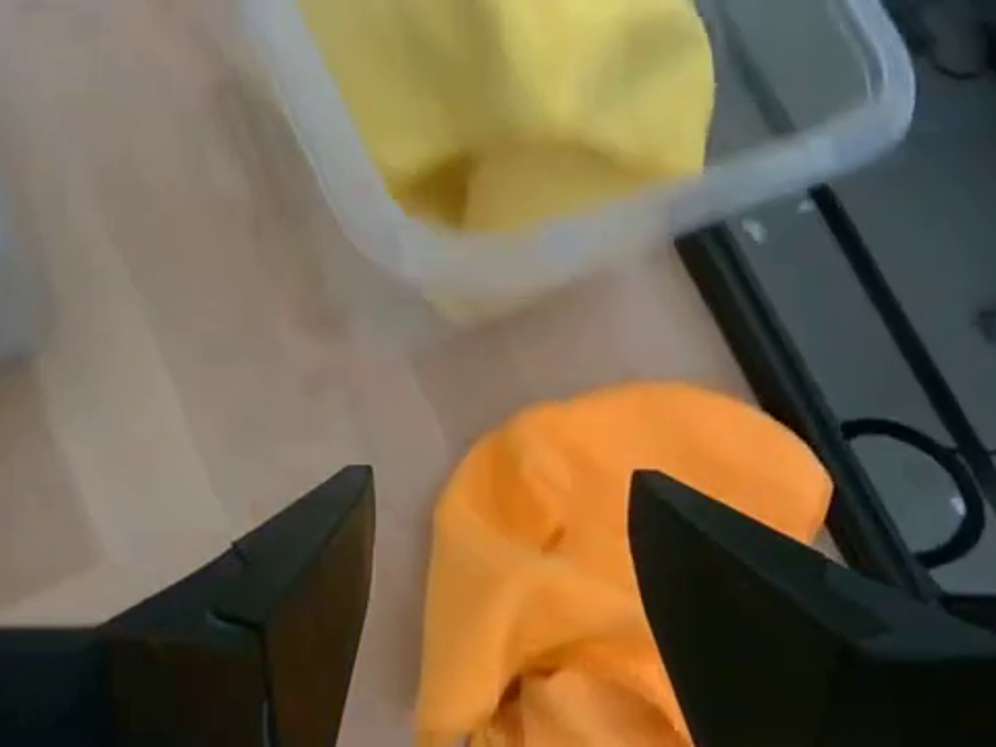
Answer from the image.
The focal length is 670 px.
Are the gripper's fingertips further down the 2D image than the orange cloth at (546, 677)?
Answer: no
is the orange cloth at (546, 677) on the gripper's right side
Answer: yes
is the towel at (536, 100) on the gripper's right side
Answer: yes
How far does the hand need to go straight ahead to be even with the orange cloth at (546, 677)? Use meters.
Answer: 0.073
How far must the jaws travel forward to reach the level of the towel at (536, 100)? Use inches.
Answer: 5.3
